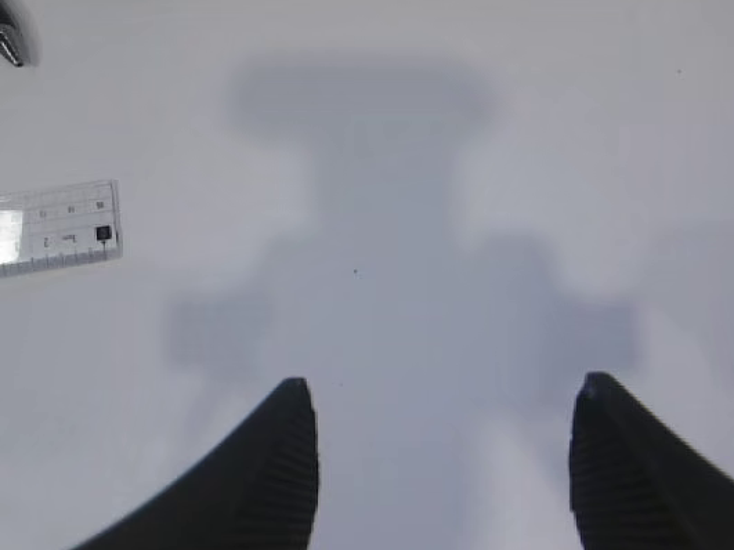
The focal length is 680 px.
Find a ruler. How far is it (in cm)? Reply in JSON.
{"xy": [62, 227], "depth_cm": 25.0}
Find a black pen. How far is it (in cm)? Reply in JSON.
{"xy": [10, 36], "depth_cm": 25.8}
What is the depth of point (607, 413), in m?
0.100
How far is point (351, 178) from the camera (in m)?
0.247
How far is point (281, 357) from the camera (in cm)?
23.9
